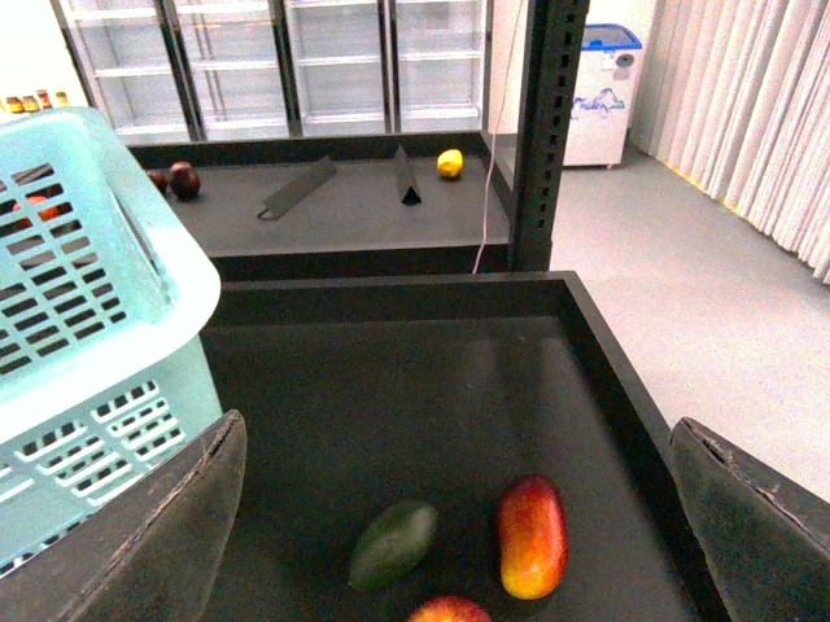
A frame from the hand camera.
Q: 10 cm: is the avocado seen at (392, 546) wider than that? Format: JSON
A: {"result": false}
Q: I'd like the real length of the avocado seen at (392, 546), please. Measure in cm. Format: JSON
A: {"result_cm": 9.9}
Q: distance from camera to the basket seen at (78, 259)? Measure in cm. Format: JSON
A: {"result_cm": 43.2}
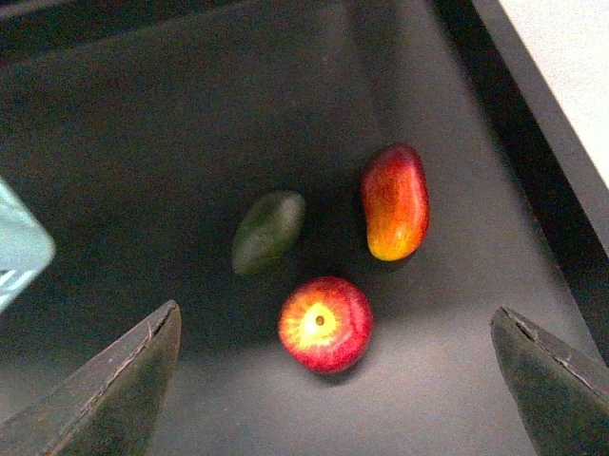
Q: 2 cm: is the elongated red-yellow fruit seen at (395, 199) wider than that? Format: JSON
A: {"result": true}
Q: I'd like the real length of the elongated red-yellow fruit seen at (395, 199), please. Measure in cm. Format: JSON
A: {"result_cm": 11.2}
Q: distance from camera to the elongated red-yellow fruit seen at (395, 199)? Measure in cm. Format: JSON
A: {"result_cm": 35.2}
